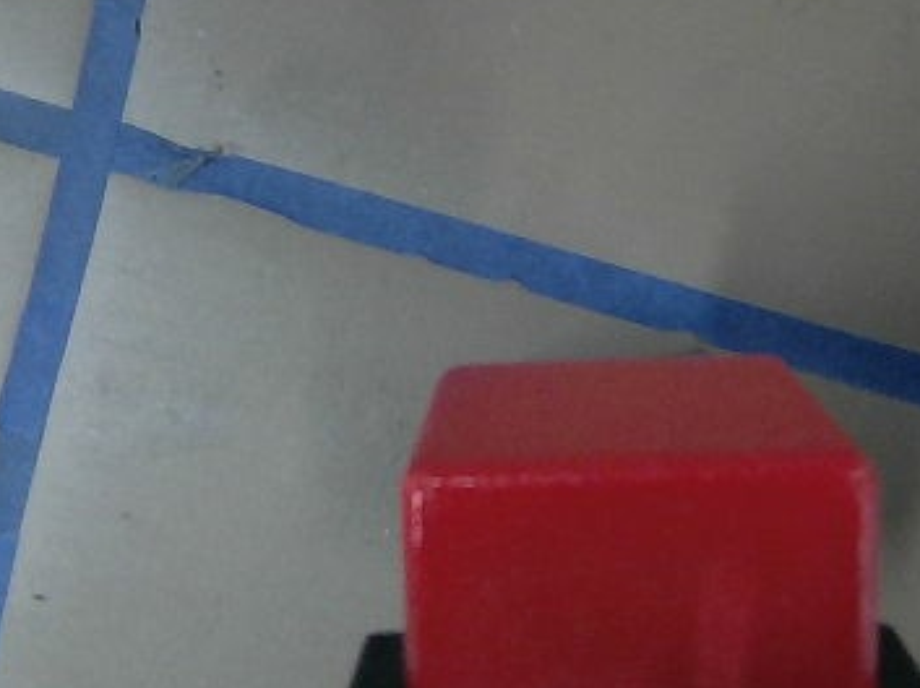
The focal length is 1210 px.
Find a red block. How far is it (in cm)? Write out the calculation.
Position in the image: (645, 629)
Opposite edges: (410, 620), (874, 620)
Apparent size = 874 - 410 = 464 px
Real size ≈ 5.5 cm
Depth = focal length × real size / apparent size = 1210 × 5.5 / 464 = 14.3 cm
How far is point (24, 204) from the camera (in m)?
0.238
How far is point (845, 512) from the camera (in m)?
0.142
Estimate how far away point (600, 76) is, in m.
0.230
